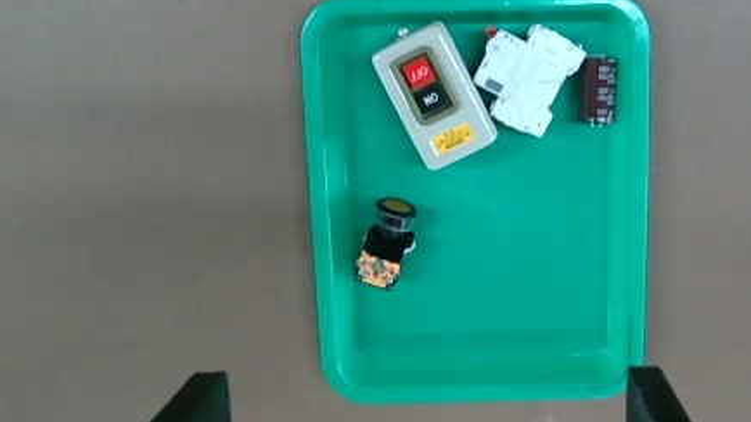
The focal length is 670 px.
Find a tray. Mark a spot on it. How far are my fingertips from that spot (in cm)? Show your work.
Where the fingertips would meet: at (432, 382), depth ≈ 16.4 cm
Tray: at (516, 303), depth ≈ 56.8 cm
Ahead = object depth − fingertip depth = 56.8 − 16.4 = 40.4 cm
Right of the fingertips ≈ 4.6 cm
Down from the fingertips ≈ 8.6 cm
Straight-line distance = √(ahead² + right² + down²) = √(40.4² + 4.6² + 8.6²) = 41.6 cm
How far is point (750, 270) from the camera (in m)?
0.56
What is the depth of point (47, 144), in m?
0.55
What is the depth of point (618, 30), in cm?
51.5
